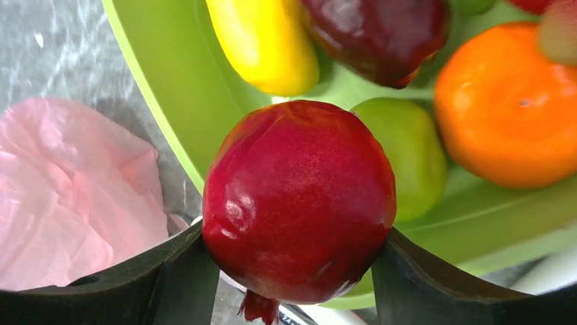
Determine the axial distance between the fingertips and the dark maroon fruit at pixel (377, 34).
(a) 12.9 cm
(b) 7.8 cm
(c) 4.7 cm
(b)
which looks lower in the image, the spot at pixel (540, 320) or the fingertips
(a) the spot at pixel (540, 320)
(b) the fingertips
(a)
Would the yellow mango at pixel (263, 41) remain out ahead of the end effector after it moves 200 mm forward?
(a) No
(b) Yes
(a)
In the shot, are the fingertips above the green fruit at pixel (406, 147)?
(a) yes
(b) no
(b)
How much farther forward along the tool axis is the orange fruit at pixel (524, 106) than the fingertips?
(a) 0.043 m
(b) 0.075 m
(a)
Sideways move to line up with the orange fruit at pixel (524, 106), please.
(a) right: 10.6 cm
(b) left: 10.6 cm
(a)
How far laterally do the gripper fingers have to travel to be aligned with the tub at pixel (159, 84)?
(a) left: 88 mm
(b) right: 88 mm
(a)
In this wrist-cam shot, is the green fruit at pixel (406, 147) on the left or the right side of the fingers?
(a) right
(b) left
(a)
